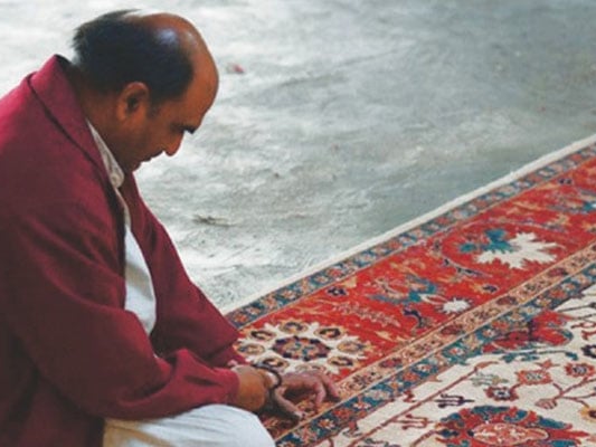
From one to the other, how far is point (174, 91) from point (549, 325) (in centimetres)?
215

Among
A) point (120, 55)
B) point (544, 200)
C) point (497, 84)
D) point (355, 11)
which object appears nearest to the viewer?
point (120, 55)

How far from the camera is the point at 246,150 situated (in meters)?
7.81

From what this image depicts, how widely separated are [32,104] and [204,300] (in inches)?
40.7

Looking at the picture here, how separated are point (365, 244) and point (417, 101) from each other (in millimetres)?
2340

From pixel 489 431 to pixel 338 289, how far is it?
46.9 inches

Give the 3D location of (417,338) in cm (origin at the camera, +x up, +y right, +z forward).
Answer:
(-26, 28, 550)

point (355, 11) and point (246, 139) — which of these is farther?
point (355, 11)

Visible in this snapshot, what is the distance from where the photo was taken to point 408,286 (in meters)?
5.96

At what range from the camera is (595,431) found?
478 cm

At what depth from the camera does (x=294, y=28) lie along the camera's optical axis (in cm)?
1034

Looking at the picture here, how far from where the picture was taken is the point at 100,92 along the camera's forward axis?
3636 millimetres

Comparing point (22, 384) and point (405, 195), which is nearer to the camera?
point (22, 384)

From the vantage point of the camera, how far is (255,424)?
4111 mm

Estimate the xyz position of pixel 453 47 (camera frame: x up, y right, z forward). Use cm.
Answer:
(73, 64, 985)

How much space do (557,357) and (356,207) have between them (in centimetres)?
171

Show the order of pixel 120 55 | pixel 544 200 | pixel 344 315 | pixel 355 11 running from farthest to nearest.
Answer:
1. pixel 355 11
2. pixel 544 200
3. pixel 344 315
4. pixel 120 55

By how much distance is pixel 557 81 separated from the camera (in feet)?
29.7

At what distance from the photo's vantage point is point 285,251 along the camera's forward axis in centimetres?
640

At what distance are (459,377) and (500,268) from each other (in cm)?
100

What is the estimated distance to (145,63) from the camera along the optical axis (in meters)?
3.56

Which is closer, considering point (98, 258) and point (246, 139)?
point (98, 258)

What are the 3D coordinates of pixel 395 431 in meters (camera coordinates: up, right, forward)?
(-0.42, 0.20, 4.79)
